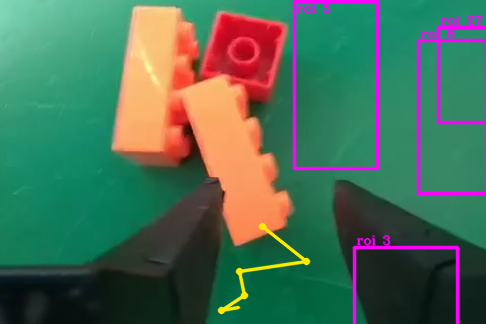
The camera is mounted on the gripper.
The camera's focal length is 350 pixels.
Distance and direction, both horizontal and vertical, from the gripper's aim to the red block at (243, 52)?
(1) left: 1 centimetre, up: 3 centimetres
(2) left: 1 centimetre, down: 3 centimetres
1
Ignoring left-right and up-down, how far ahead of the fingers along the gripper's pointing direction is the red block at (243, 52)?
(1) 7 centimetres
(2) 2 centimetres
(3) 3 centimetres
1
